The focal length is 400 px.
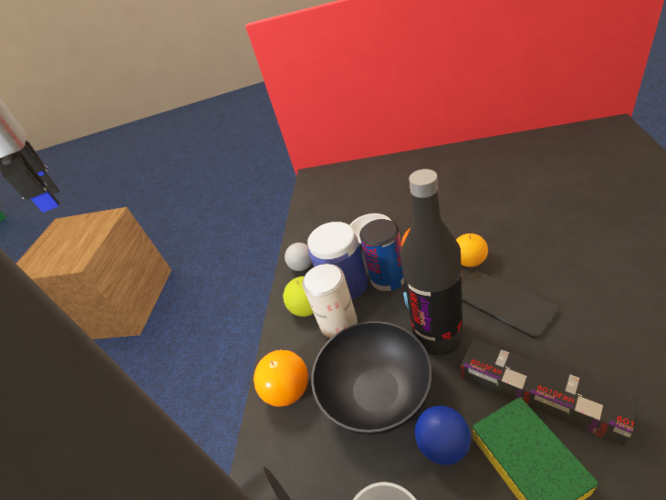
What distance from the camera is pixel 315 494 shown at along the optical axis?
1.698 ft

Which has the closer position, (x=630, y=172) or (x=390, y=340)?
(x=390, y=340)

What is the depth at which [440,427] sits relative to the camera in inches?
18.84

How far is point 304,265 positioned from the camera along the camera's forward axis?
0.79 meters

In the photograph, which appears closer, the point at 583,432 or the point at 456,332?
the point at 583,432

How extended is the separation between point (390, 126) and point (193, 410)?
111.3cm

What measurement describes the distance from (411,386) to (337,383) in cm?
10.9

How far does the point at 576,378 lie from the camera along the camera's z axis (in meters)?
0.51

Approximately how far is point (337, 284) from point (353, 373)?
0.14 meters

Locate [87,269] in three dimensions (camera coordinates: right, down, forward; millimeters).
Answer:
(-885, 70, 1452)

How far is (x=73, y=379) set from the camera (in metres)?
0.18

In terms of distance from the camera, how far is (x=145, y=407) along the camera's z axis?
22.8cm

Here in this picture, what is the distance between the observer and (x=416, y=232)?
1.594ft

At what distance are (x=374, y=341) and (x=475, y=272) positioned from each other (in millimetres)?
224

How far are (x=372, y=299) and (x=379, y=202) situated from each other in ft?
0.94

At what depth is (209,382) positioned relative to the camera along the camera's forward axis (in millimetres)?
1439

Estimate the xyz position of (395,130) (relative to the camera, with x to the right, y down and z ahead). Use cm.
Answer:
(15.8, -30.2, 102.3)

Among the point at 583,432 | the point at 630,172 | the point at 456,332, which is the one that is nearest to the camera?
the point at 583,432

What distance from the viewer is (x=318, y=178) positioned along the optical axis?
1.06 metres

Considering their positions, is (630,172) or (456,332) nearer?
(456,332)

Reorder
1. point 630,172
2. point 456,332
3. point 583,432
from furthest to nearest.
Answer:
point 630,172 > point 456,332 > point 583,432

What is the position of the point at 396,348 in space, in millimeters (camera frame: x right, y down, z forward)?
(97, 151, 619)
